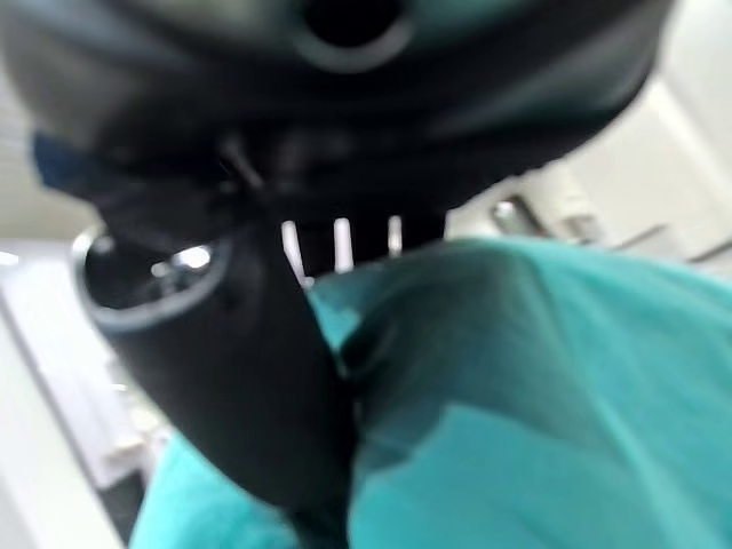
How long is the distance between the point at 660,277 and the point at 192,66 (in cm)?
11.2

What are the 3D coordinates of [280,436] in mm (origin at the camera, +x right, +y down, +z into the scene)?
(-17, 30, 70)

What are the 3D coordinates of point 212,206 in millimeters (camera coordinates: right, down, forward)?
(-25, -13, 55)

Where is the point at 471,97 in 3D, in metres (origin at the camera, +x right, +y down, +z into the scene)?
(0.015, -0.027, 0.050)

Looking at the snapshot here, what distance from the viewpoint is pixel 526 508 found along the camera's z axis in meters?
0.062

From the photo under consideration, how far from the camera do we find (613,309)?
0.277 feet

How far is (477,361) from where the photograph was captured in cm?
7.6

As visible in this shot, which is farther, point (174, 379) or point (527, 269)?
point (527, 269)

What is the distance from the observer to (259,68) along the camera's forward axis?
0.043 m

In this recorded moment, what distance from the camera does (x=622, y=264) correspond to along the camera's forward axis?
9.2cm

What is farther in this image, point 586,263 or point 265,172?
point 586,263

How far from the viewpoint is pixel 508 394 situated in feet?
0.235

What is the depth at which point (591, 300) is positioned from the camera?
8.6cm

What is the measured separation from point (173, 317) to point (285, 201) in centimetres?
2.9

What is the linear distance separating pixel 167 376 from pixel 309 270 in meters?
0.064

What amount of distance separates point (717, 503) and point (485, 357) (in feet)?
0.159

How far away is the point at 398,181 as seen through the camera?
0.214ft

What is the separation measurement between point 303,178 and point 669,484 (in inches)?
3.50

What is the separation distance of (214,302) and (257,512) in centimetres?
6.0

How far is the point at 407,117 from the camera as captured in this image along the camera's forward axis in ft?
0.167
